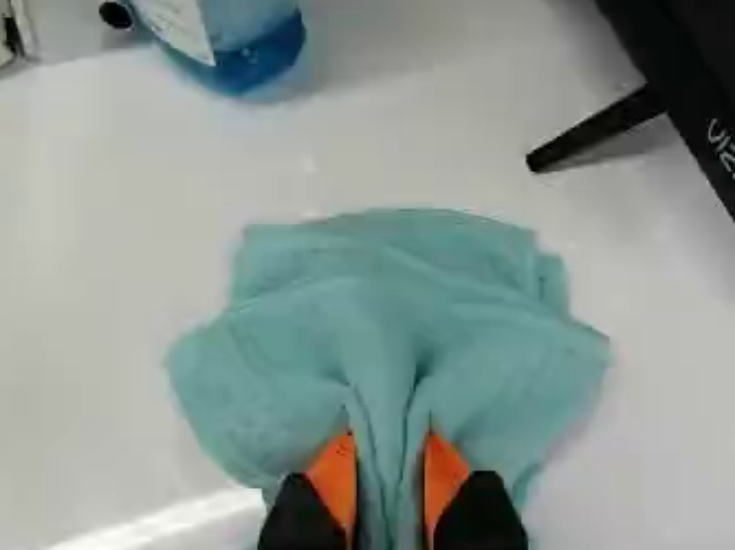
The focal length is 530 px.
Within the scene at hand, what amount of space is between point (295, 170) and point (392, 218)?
6.5 centimetres

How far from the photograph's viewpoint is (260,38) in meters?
0.273

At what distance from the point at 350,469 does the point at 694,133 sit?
0.602 feet

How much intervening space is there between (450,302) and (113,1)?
0.815 feet

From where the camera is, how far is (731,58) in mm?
190

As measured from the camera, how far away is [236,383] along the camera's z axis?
198 millimetres

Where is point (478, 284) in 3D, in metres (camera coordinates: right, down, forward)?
(0.045, 0.005, 0.211)

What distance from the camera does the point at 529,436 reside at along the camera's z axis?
194 mm

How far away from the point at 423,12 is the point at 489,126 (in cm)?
8.6

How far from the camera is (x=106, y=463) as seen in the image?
0.676 feet

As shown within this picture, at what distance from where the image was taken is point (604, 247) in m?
0.245

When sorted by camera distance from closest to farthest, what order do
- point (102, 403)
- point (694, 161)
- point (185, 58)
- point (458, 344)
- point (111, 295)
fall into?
point (458, 344)
point (102, 403)
point (111, 295)
point (694, 161)
point (185, 58)

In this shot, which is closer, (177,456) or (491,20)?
(177,456)

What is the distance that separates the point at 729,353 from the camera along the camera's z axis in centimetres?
21.7

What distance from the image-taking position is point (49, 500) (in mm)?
200

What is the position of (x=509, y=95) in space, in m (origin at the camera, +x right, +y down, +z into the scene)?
(0.074, -0.090, 0.290)

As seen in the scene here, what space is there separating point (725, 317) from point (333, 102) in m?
0.214

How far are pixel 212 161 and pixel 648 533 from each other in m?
0.256

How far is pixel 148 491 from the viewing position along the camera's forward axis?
20.0 centimetres

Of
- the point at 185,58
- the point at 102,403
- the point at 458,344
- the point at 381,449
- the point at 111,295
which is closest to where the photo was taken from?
the point at 381,449

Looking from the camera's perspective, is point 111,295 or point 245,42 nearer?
point 111,295

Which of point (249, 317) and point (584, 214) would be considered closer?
point (249, 317)

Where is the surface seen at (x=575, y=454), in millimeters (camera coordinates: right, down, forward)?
(84, 72, 200)
